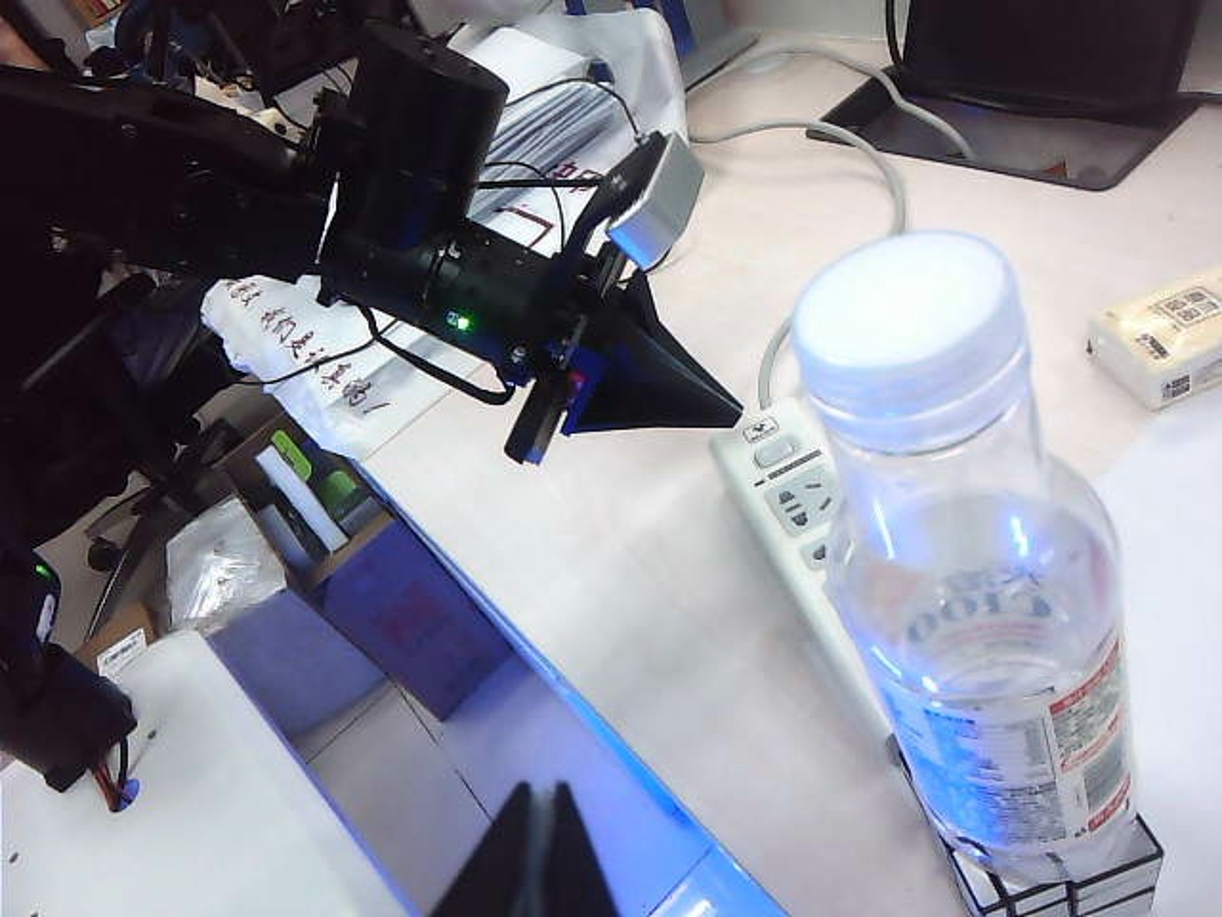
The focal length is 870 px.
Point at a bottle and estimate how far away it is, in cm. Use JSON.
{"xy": [974, 575], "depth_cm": 17.9}
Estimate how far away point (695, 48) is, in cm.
92.4
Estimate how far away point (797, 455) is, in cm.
44.9
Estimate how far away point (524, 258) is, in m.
0.393
